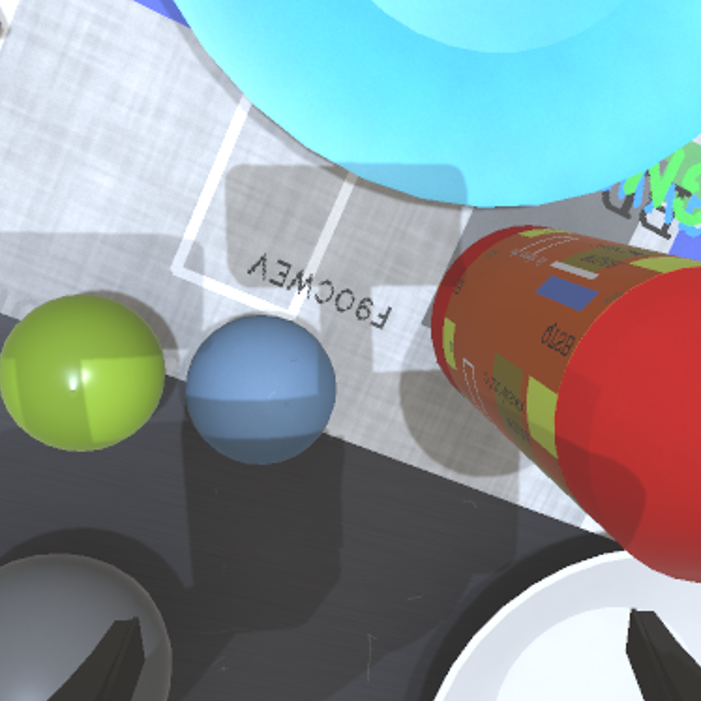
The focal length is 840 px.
Range to the point at (690, 402)?
a. 0.143 metres
b. 0.071 metres
a. 0.143 metres
Say the depth of the ball at (261, 388).
a. 0.126 metres
b. 0.223 metres
b. 0.223 metres
Camera distance of the bottle at (694, 413)?
a. 0.345 metres
b. 0.091 metres
c. 0.221 metres
d. 0.142 metres
d. 0.142 metres
